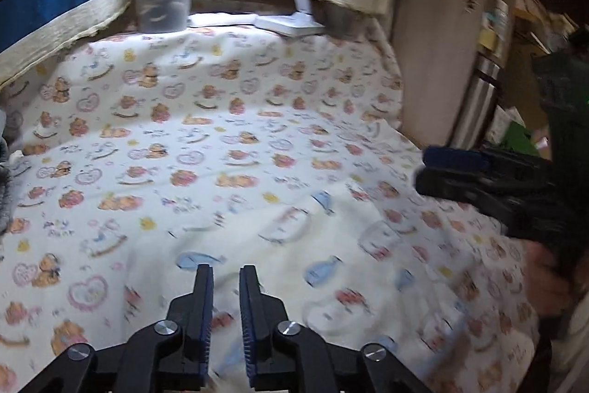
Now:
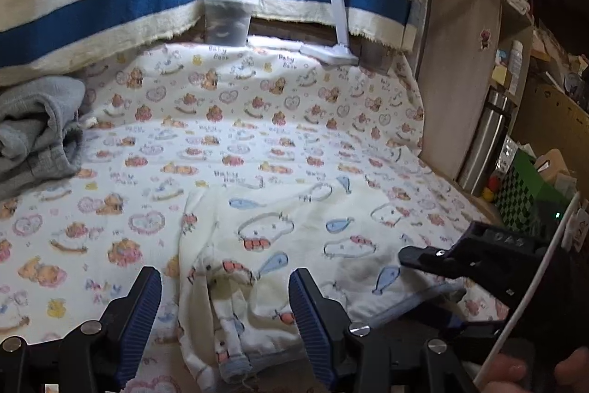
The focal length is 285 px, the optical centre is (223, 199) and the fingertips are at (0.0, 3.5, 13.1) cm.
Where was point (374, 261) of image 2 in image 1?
[367, 333]
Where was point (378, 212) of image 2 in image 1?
[367, 238]
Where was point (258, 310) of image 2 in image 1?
out of view
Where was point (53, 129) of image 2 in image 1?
out of view
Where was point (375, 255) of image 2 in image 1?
[368, 323]
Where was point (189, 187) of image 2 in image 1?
[133, 230]
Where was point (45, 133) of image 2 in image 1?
out of view
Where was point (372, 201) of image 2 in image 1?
[359, 221]
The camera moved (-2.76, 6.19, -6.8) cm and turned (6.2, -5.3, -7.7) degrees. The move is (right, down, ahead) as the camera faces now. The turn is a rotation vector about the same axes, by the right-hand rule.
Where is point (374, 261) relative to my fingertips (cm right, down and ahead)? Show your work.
In image 1: (367, 333)
Lens distortion: too large to triangulate
Estimated depth ≈ 20.7 cm
Right of the camera ≈ 12.5 cm
Down from the camera ≈ 5.2 cm
Offset = (right, down, depth) - fingertips = (12.5, 5.2, 20.7) - (0.0, 3.5, 13.1) = (12.5, 1.7, 7.6) cm
Would the fingertips close on that exact spot? no
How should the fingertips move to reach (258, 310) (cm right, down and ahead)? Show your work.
In image 1: out of view, so can't triangulate
Estimated depth ≈ 17.3 cm
Right of the camera ≈ 2.3 cm
Down from the camera ≈ 7.2 cm
Offset = (right, down, depth) - fingertips = (2.3, 7.2, 17.3) - (0.0, 3.5, 13.1) = (2.3, 3.7, 4.2) cm
Would the fingertips close on that exact spot? no
